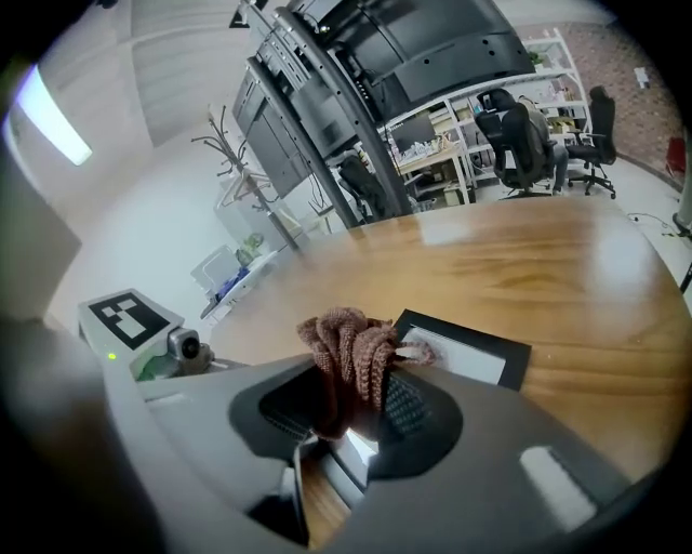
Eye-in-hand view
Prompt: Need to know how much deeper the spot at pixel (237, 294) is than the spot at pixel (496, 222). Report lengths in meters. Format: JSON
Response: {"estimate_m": 0.673}

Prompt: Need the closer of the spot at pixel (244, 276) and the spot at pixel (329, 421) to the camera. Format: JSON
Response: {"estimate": "spot at pixel (329, 421)"}

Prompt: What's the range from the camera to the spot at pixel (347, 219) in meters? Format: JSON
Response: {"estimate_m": 0.553}

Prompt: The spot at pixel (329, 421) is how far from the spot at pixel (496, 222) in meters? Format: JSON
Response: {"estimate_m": 0.324}

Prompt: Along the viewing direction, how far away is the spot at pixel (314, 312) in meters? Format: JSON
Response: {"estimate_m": 0.271}

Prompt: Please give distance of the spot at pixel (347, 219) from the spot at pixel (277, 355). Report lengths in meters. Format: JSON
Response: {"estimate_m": 0.469}

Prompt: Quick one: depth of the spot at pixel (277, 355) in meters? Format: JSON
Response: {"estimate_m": 0.227}

